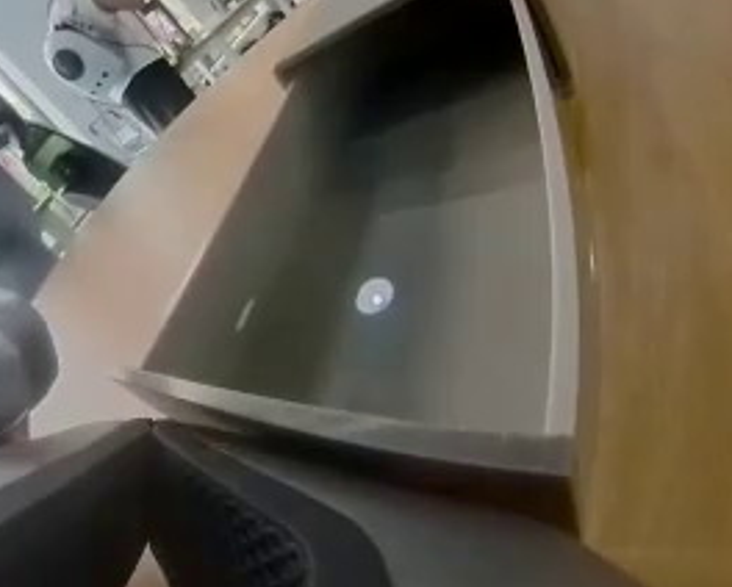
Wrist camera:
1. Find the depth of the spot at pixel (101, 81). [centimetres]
Approx. 176.2 cm.
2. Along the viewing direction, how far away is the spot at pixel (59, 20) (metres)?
Approx. 1.497 m.
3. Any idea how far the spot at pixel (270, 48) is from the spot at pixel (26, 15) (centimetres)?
Approx. 568.2 cm.
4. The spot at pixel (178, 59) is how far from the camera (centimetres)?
Approx. 212.8 cm.
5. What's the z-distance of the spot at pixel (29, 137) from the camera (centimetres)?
Approx. 83.9 cm.
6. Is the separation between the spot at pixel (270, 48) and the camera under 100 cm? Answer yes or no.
Yes.
